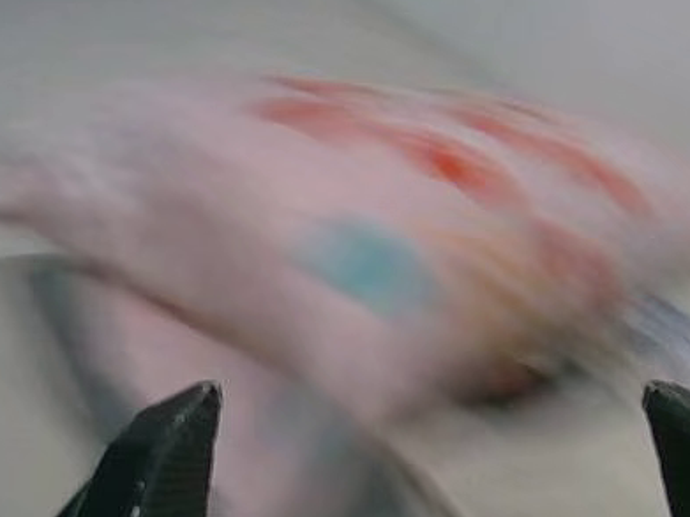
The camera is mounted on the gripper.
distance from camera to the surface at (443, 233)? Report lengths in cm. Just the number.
38.7
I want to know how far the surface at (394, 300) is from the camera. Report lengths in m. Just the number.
0.362
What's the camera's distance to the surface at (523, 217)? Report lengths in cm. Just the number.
41.9
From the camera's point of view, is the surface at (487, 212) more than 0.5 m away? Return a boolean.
false
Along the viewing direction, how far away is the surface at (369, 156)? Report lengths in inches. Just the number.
16.5
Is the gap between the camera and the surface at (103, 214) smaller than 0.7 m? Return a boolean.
true
